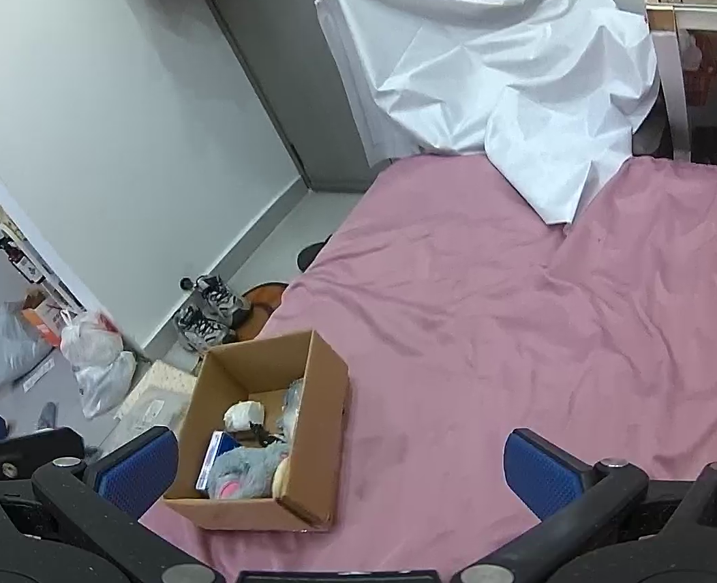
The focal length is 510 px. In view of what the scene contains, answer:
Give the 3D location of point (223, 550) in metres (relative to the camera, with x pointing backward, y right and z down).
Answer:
(-0.498, -0.148, 0.287)

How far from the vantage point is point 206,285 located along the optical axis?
1.550 m

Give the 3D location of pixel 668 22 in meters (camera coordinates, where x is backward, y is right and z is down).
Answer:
(-0.517, 0.417, -0.362)

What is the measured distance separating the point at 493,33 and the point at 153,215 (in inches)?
45.59

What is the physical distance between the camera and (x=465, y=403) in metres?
0.511

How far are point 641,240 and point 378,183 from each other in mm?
479

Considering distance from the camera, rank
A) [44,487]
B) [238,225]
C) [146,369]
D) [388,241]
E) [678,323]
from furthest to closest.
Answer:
[238,225], [146,369], [388,241], [678,323], [44,487]

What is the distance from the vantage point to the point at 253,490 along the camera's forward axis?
18.20 inches

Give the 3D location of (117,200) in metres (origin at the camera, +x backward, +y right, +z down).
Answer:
(-1.432, -0.741, -0.288)

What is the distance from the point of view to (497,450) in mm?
455

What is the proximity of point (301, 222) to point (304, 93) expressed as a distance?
1.570 feet

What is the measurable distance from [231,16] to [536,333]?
5.074 ft

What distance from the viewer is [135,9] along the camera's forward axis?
1325mm

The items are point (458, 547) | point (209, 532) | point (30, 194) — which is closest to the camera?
point (458, 547)

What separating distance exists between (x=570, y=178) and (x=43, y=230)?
134.7 cm

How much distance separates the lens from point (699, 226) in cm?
52.5

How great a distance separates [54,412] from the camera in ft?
5.239

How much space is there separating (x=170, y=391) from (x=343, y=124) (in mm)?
1033

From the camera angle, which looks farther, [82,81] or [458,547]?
[82,81]

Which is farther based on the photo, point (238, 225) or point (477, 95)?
point (238, 225)

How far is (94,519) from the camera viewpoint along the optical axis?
0.210ft

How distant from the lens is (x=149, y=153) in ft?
4.881
